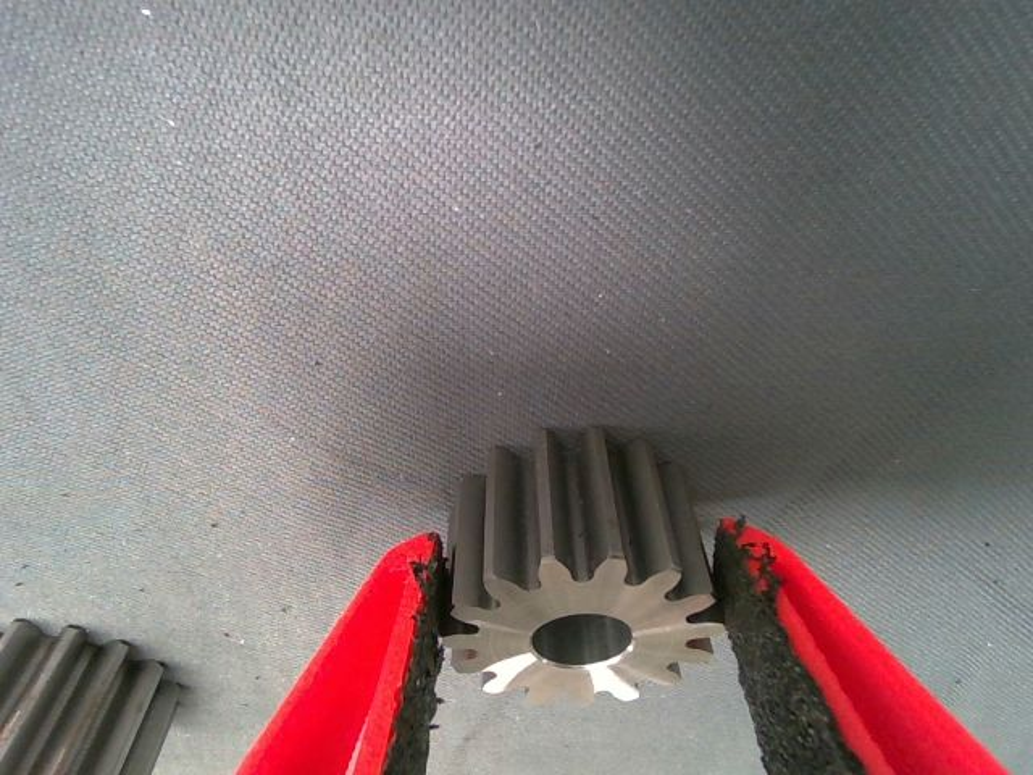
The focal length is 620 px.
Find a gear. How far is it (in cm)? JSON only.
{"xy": [583, 593], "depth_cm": 8.0}
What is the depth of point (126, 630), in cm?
12.8
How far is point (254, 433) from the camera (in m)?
0.096
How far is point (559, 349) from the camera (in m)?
0.088
